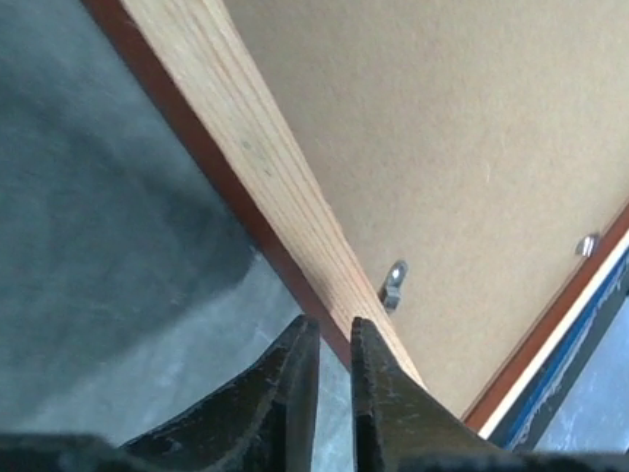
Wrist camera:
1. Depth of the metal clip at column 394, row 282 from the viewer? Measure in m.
0.192 m
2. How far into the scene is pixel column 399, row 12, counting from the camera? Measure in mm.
147 mm
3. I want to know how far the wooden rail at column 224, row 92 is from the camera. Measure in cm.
11.0 cm
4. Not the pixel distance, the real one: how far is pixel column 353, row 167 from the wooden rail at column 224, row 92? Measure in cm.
5.6 cm
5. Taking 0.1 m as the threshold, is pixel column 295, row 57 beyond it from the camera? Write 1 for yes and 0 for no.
1
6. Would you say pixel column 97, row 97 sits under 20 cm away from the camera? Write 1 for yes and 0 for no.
1
